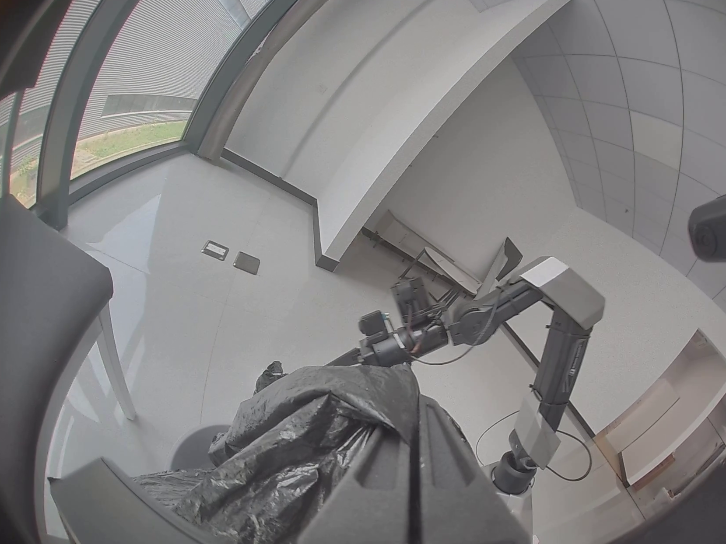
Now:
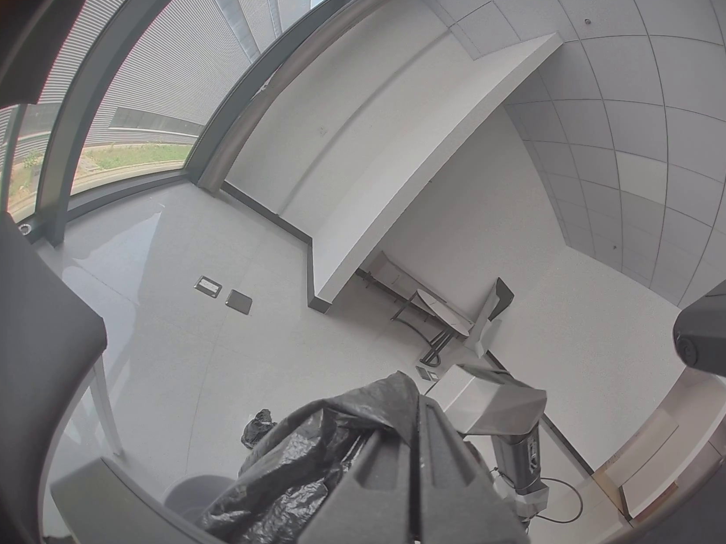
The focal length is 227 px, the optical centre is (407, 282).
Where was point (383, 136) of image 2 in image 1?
[385, 91]
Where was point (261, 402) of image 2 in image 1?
[273, 356]
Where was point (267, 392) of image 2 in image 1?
[278, 348]
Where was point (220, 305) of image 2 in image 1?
[228, 267]
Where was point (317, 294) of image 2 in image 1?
[324, 253]
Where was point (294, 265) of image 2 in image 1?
[300, 226]
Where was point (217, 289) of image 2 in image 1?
[224, 252]
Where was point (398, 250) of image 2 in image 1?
[405, 210]
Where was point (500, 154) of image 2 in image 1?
[509, 109]
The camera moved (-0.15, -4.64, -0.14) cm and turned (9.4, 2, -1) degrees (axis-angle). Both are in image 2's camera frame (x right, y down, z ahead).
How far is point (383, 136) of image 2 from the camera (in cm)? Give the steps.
Match in image 1: (385, 91)
Lens distortion: too large to triangulate
Depth by eye ≈ 213.6 cm
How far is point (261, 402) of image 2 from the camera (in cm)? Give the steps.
Match in image 1: (273, 356)
Lens distortion: too large to triangulate
Depth by eye ≈ 66.5 cm
